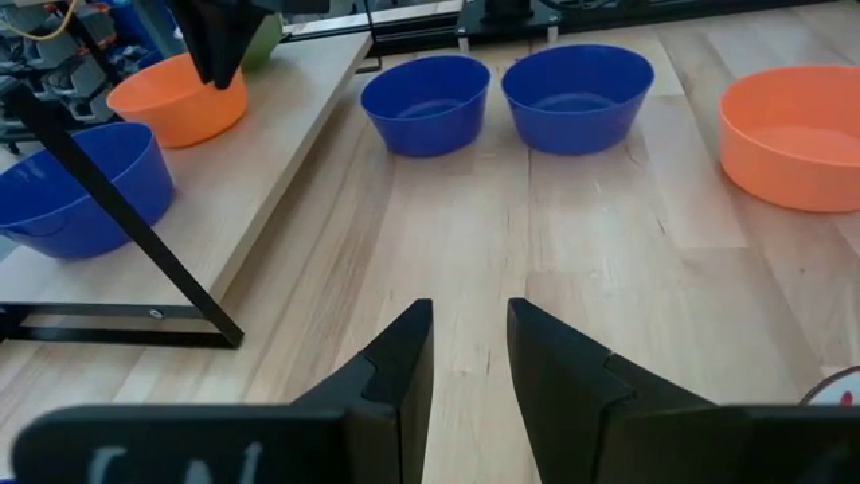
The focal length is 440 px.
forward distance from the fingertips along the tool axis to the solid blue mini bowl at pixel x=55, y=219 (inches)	6
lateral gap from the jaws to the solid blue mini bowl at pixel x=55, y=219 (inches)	left: 10
